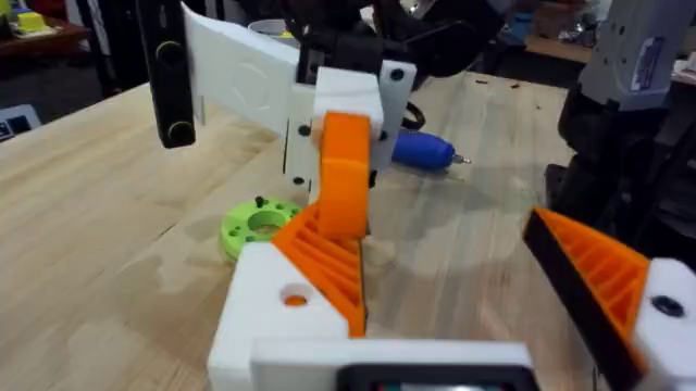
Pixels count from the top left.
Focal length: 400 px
The surface at (x=410, y=288) appears at a camera distance of 0.374 m.
Taking depth into account, the surface at (x=622, y=84) and the surface at (x=75, y=61) are 4.070 m apart.
The difference in camera distance, the surface at (x=76, y=89) minus the surface at (x=666, y=26), is 2.531 m.
The scene depth at the surface at (x=149, y=124) is 0.606 m.
